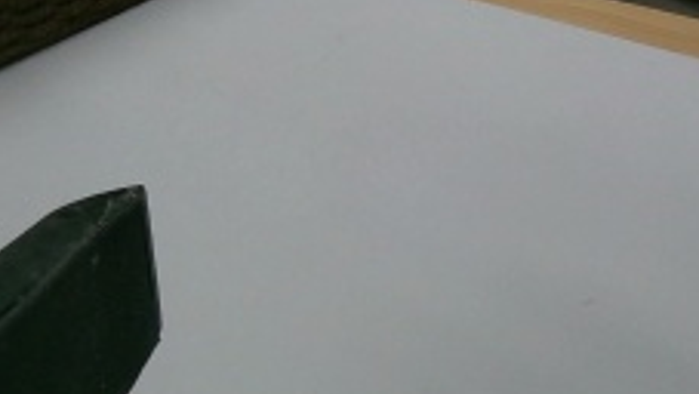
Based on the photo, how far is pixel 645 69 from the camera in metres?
0.398

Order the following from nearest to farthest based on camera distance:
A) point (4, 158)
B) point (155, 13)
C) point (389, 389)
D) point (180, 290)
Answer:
point (389, 389) < point (180, 290) < point (4, 158) < point (155, 13)

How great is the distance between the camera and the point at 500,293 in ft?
0.916

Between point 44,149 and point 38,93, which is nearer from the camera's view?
point 44,149

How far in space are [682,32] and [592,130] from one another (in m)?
0.171

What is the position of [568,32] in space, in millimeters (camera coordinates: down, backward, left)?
(-112, -442, -149)

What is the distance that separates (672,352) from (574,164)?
11.6cm

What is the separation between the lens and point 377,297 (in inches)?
11.23

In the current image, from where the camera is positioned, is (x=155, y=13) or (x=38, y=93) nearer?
(x=38, y=93)

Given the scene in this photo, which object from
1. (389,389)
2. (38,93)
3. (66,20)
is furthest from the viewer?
(66,20)

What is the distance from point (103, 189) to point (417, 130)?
169 millimetres

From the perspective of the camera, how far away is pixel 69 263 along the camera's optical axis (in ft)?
0.246

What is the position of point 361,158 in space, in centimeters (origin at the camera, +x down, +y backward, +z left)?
(-2.1, -35.7, -0.7)

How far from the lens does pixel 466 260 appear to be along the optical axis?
0.295 m

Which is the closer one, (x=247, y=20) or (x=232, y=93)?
(x=232, y=93)

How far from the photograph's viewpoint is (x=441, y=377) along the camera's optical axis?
0.252 metres

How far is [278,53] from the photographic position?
449mm

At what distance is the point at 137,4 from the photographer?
51.8 centimetres

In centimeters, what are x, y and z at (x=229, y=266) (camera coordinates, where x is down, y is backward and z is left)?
(3.1, -30.7, 5.3)

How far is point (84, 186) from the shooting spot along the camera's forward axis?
1.181 feet

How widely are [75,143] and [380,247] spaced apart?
195mm

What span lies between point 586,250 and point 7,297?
264mm

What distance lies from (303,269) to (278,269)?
1.1 cm
